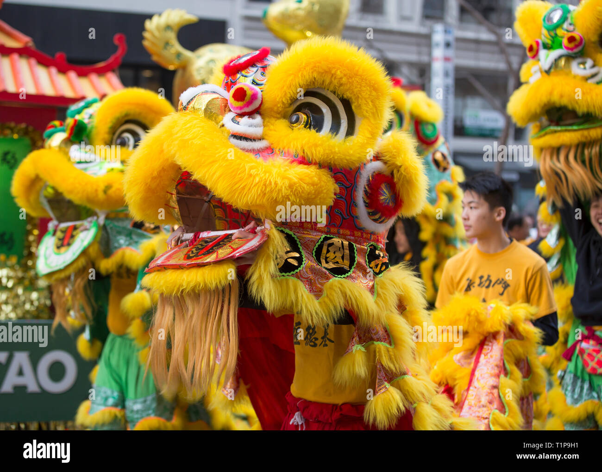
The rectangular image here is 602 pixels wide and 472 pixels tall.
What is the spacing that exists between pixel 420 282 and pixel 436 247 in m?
2.62

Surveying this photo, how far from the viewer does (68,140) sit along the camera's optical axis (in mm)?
4133

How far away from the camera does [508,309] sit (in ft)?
10.3

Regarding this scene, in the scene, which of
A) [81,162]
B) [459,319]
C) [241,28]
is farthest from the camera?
[241,28]

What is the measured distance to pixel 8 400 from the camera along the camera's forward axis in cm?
430

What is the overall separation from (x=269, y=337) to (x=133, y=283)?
5.90ft

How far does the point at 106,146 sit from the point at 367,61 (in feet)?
7.55

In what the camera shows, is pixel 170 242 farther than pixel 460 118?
No

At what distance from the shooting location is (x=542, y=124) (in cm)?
389

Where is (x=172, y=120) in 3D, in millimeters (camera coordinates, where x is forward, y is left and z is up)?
(2277, 438, 397)

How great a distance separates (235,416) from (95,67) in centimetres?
387

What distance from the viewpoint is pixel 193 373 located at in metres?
2.22

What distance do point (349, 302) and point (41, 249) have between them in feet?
8.51

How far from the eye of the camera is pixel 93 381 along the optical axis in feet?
14.6

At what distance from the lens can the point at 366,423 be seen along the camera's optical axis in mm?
2373

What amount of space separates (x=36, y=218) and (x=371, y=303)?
14.8 ft

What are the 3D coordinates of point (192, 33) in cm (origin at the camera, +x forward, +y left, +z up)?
(1257, 204, 384)

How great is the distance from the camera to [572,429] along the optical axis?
11.9 feet

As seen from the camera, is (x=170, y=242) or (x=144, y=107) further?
(x=144, y=107)

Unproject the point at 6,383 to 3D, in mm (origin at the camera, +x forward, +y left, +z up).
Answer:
(4285, 1895, -950)

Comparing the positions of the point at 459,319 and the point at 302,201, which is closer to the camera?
the point at 302,201

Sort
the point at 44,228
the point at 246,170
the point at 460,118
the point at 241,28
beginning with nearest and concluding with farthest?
the point at 246,170 → the point at 44,228 → the point at 241,28 → the point at 460,118

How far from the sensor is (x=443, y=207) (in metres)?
5.11
